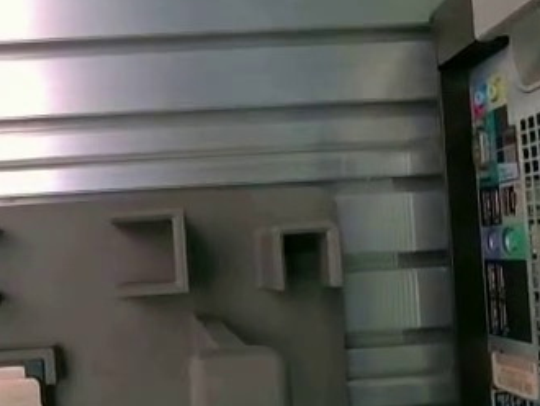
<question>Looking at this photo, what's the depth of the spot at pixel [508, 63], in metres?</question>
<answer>0.309 m</answer>
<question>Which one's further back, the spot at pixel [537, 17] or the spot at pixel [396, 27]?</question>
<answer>the spot at pixel [396, 27]</answer>
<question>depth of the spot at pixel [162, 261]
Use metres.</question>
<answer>0.322 m</answer>
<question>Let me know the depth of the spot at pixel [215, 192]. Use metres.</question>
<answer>0.333 m</answer>
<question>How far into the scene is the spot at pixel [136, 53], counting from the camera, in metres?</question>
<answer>0.336 m</answer>
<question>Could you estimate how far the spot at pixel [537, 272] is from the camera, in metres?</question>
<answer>0.294 m</answer>
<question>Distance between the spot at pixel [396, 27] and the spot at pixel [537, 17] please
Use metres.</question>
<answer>0.086 m</answer>
